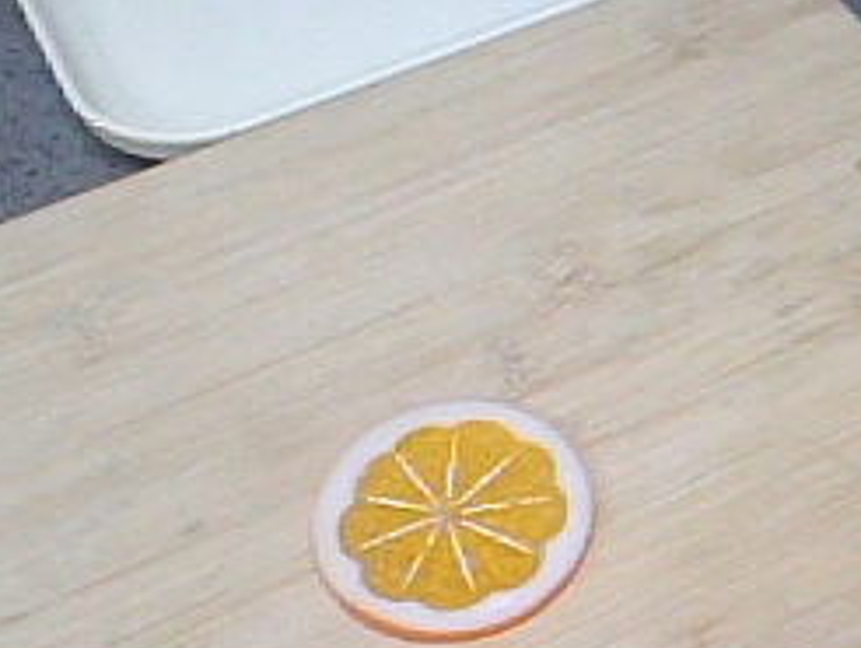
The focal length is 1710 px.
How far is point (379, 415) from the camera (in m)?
0.370
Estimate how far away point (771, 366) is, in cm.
37.5
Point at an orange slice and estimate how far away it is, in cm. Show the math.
Location: (456, 509)
Edges: (316, 520), (589, 520)
Apparent size = 589 − 316 = 273 px
Physical size ≈ 5.6 cm
Distance from the camera = focal length × physical size ÷ apparent size = 1710 × 5.6 ÷ 273 = 35.1 cm
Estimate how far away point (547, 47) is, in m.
0.438
